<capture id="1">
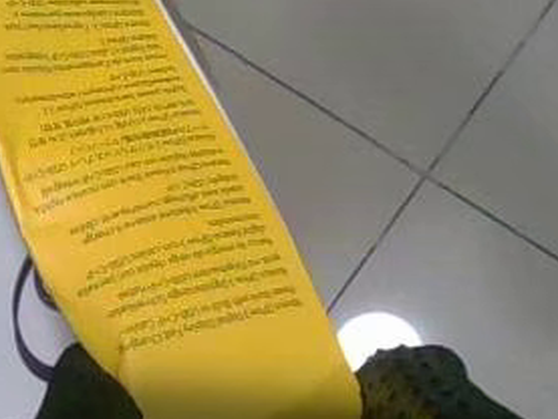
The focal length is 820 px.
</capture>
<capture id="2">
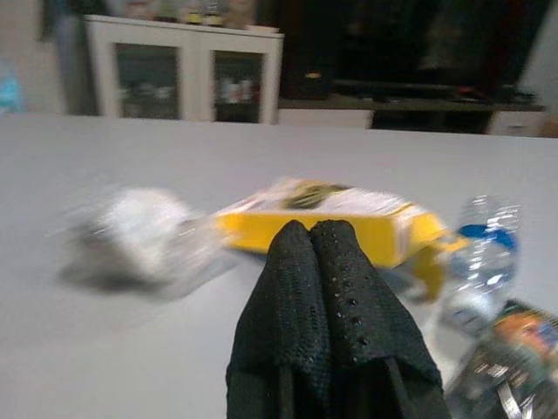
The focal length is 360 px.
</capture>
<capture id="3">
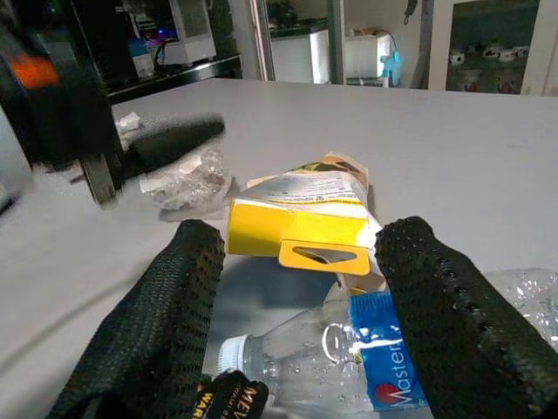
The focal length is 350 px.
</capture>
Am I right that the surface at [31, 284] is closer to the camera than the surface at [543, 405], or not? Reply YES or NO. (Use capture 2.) NO.
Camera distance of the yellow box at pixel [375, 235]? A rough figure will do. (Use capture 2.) Approximately 23 centimeters.
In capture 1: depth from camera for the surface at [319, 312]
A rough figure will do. Approximately 11 centimeters.
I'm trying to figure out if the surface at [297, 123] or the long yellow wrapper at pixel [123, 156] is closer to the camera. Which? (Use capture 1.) The long yellow wrapper at pixel [123, 156].
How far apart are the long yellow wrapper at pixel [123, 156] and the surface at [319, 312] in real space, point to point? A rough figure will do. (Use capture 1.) Approximately 4 centimeters.
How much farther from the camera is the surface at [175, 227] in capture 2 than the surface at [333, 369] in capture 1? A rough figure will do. 17 centimeters.
